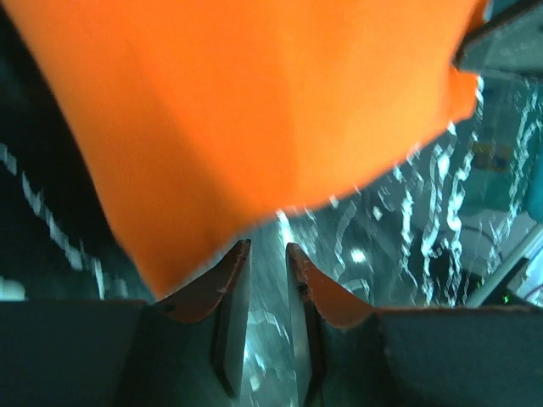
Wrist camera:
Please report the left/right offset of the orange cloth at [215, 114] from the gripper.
left 1.9 cm
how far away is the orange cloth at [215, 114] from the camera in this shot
~12.2 cm
